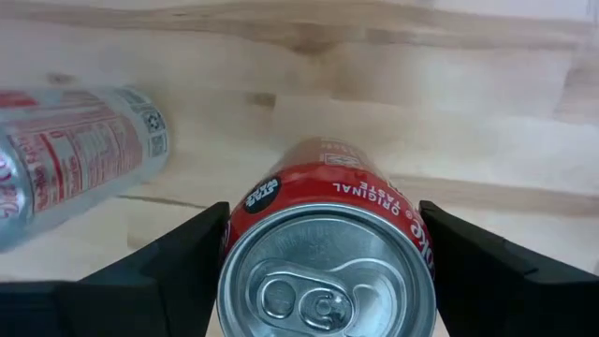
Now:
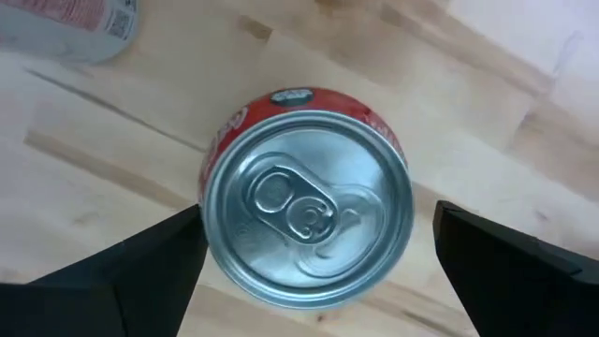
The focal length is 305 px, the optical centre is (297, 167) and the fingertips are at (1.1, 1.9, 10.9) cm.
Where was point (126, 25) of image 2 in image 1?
[163, 142]
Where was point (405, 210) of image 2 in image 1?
[420, 268]
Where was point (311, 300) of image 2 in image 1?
out of view
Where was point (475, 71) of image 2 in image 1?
[491, 52]
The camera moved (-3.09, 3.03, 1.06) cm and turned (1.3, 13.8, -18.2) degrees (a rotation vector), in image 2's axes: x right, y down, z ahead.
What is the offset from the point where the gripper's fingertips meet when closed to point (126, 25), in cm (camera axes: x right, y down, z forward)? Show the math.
Match in image 1: (163, 142)
Lens distortion: small
With the camera's turn undone = (163, 142) rotated by (-1.3, -13.8, 18.2) degrees = (82, 87)
Shift in y = 87 - 25 = 62 px
Pixels from centre = 87 - 167 = -80 px
Depth = (focal length * move down - pixels from centre * move ahead) / shift = (305 * 3.03 - (-80) * 1.06) / 62 = (924.15 - (-84.8)) / 62 = 1008.95 / 62 = 16.3 cm
Right of the camera = (x - centre x) * depth / focal length = (126 - 297) * 16.3 / 305 = -9.1 cm
Down from the camera = (y - centre y) * depth / focal length = (25 - 167) * 16.3 / 305 = -7.6 cm
Offset = (right, down, depth) - fingertips = (-9.1, -7.6, 16.3) - (1.1, 1.9, 10.9) = (-10.2, -9.5, 5.4) cm
Between the fingers? no
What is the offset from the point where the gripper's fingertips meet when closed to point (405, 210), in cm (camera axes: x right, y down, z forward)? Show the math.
Match in image 1: (420, 268)
Lens distortion: small
With the camera's turn undone = (420, 268) rotated by (-1.3, -13.8, 18.2) degrees = (306, 291)
Shift in x = 306 - 405 = -99 px
Pixels from centre = 306 - 297 = 9 px
Depth = (focal length * move right - pixels from centre * move ahead) / shift = (305 * (-3.09) - 9 * 1.06) / (-99) = (-942.45 - 9.54) / (-99) = -951.99 / (-99) = 9.6 cm
Right of the camera = (x - centre x) * depth / focal length = (405 - 297) * 9.6 / 305 = 3.4 cm
Down from the camera = (y - centre y) * depth / focal length = (210 - 167) * 9.6 / 305 = 1.4 cm
Offset = (right, down, depth) - fingertips = (3.4, 1.4, 9.6) - (1.1, 1.9, 10.9) = (2.3, -0.5, -1.3) cm
Between the fingers? maybe
